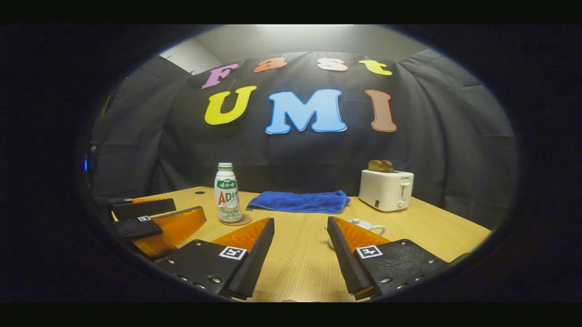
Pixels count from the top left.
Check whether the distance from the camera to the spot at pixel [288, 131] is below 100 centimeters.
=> Yep
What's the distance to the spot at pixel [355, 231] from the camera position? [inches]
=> It's about 4.1 inches away.
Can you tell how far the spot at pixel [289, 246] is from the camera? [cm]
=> About 26.0 centimeters from the camera.
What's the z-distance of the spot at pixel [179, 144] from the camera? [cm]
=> Estimated at 72.5 centimeters.
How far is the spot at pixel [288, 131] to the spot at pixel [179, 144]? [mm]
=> About 676 millimeters apart.
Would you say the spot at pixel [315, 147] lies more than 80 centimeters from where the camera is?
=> Nope
